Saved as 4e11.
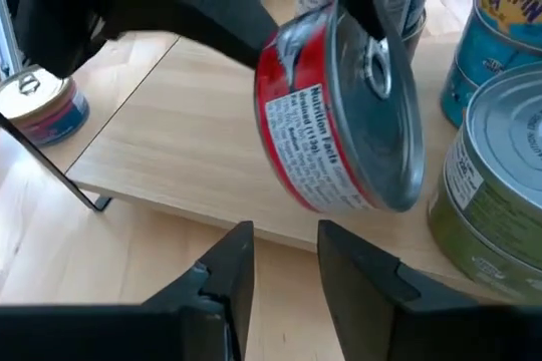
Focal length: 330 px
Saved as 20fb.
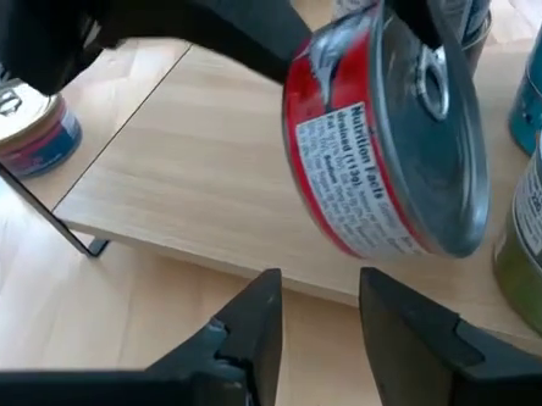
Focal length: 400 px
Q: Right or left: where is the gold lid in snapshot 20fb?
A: left
